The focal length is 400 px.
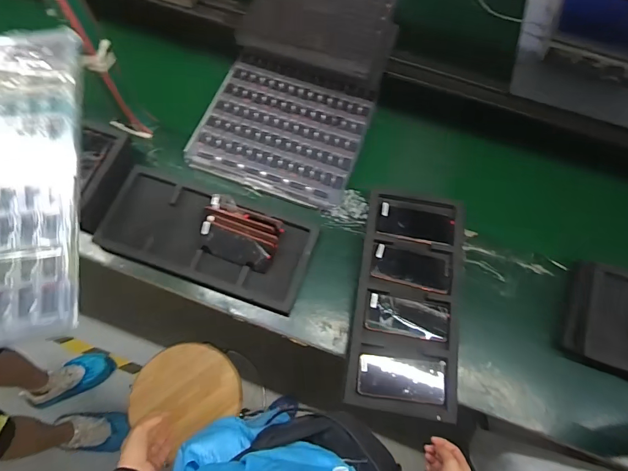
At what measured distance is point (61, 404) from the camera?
59.37 inches

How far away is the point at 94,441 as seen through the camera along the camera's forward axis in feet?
4.615

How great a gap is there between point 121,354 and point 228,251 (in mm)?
987

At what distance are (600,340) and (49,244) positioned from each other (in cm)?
106.3

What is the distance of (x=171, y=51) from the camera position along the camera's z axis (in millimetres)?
1318

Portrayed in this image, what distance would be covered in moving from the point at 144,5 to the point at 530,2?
1.228m

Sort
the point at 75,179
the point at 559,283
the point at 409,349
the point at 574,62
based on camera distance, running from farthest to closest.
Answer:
1. the point at 574,62
2. the point at 559,283
3. the point at 409,349
4. the point at 75,179

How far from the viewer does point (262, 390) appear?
1611 mm

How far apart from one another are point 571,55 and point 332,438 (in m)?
1.232

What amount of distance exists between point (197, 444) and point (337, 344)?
39.8 cm

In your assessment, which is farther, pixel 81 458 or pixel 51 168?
pixel 81 458

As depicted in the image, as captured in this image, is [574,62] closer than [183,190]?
No

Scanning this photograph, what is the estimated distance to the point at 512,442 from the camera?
1.166 meters

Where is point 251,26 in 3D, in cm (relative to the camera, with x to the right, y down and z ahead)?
(-18.0, -60.2, 115.9)

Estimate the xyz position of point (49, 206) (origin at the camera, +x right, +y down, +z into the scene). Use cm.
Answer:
(-33.7, -3.7, 50.9)

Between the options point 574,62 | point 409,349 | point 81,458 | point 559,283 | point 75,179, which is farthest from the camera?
point 81,458

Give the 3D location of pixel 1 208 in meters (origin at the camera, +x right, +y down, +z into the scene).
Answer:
(-0.395, -0.034, 0.503)

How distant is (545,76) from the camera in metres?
1.213

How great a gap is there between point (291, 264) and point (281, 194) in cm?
17.4

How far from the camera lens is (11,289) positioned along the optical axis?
0.474 metres

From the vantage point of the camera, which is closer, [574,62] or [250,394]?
[574,62]

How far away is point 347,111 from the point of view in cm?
107.7

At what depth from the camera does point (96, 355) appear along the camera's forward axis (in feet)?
5.226
